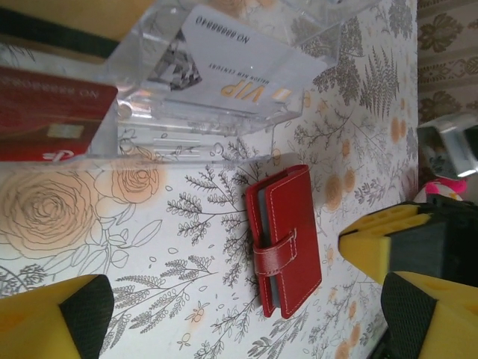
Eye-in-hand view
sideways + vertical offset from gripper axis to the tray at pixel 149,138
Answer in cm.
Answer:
left by 5.2 centimeters and up by 2.3 centimeters
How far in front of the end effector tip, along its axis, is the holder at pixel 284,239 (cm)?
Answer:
9.9 centimeters
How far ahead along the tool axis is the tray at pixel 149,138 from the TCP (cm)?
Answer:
8.2 centimeters
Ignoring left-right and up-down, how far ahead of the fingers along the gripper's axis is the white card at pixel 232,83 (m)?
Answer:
0.071 meters
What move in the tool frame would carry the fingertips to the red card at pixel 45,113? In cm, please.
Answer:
left by 6.6 centimeters, up by 5.0 centimeters and forward by 2.4 centimeters
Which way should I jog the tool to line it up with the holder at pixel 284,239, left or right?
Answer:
right
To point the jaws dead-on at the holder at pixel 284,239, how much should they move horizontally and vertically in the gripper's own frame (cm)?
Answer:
right by 2.8 centimeters and down by 5.7 centimeters
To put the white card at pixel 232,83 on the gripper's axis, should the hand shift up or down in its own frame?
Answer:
up
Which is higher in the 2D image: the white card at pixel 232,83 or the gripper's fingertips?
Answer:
the white card at pixel 232,83
